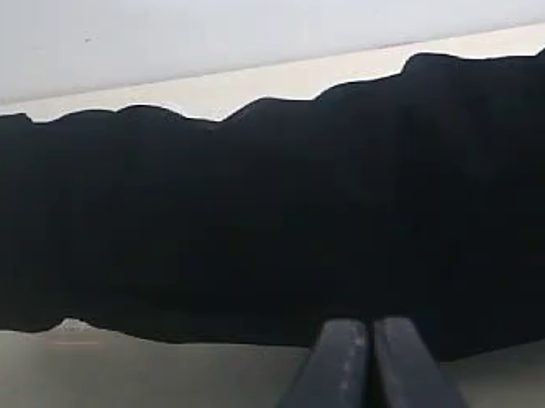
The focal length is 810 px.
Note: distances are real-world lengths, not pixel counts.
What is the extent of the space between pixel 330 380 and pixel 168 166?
0.669ft

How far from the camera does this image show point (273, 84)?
0.65m

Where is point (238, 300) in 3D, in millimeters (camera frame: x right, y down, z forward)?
(-12, 35, 298)

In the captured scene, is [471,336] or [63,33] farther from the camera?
[63,33]

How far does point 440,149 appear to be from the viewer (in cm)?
28.5

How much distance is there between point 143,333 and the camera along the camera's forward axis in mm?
314

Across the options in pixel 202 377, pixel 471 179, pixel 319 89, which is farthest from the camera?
pixel 319 89

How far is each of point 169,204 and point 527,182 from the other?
0.13m

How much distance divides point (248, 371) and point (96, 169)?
144 millimetres

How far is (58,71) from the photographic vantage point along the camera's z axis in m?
0.68

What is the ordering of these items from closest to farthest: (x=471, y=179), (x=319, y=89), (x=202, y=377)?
(x=471, y=179)
(x=202, y=377)
(x=319, y=89)

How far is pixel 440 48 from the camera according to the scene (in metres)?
0.65

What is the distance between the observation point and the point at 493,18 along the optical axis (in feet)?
2.17

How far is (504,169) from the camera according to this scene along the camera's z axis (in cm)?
28.3

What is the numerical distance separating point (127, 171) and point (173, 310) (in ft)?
0.17

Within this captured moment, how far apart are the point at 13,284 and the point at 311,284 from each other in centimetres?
10.2

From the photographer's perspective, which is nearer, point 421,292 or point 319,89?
point 421,292

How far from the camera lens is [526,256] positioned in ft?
0.96

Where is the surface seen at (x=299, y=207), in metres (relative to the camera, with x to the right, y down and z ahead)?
(0.010, 0.001, 0.289)

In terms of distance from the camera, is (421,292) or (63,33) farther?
(63,33)

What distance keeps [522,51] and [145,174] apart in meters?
0.43

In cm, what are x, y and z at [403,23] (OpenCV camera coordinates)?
(10.8, -15.1, 66.1)

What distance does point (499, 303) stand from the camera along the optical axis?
0.990ft
